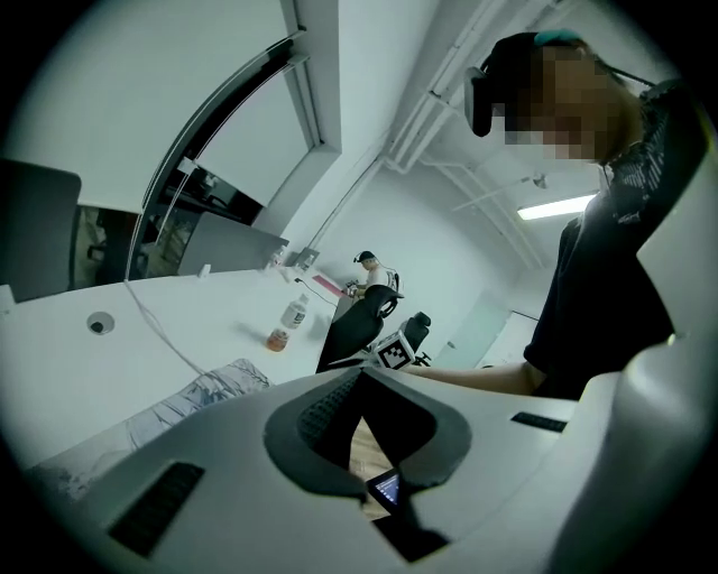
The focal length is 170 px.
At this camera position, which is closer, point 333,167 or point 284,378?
point 284,378

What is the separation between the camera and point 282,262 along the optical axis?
61.23 inches

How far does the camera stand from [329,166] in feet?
3.473

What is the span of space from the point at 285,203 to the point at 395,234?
184.5 centimetres

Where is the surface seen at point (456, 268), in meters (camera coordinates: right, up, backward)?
(1.695, 0.328, -2.702)

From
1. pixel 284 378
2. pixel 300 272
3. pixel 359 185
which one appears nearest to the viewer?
pixel 284 378

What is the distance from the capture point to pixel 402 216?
2.508 meters

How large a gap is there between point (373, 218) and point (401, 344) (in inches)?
97.11

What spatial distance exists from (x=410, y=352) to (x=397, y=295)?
52.9 centimetres

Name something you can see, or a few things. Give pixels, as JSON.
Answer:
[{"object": "mat", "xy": [190, 403]}]

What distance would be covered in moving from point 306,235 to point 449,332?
2.882m

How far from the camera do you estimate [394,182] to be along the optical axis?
7.901 ft

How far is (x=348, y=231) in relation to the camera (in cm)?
249.4

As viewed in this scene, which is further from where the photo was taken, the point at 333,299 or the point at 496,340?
the point at 496,340

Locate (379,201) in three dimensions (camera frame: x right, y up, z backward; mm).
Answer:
(331, 1332, -2444)

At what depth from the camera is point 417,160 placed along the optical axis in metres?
2.361

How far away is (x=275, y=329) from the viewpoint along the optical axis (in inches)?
20.08

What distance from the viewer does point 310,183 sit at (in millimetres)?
1069
